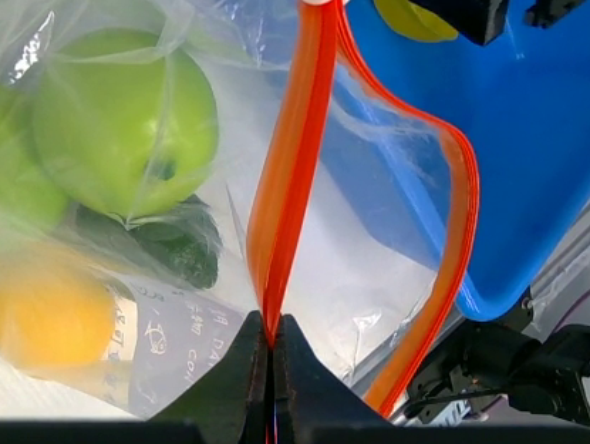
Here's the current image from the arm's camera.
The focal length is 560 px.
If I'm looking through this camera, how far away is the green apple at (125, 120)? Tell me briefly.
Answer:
Maybe 26.4 centimeters.
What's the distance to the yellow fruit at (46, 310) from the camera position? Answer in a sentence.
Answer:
The yellow fruit at (46, 310) sits about 29.2 centimeters away.
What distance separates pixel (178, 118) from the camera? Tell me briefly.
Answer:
Roughly 27.3 centimeters from the viewpoint.
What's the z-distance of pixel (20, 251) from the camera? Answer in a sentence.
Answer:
The camera is 29.7 centimeters from pixel (20, 251).
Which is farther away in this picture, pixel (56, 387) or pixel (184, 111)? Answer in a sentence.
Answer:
Pixel (56, 387) is the farther one.
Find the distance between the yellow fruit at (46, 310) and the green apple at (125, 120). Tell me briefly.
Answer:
Roughly 11.3 centimeters in a straight line.
